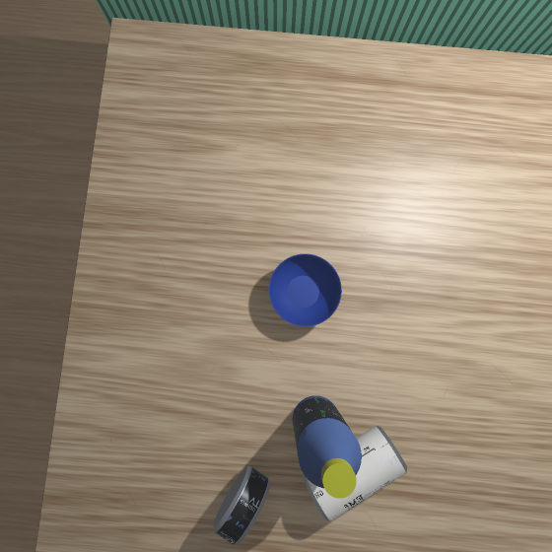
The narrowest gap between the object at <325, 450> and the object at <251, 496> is 6cm.
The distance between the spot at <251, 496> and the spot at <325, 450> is 15cm.
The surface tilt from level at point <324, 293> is 38°.
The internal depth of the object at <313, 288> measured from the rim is 4cm.
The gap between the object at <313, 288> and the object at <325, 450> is 10cm.
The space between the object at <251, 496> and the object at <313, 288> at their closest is 19cm.
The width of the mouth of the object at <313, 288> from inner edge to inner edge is 10cm.
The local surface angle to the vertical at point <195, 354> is 90°.
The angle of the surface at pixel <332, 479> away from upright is 90°.
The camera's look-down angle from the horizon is 84°.
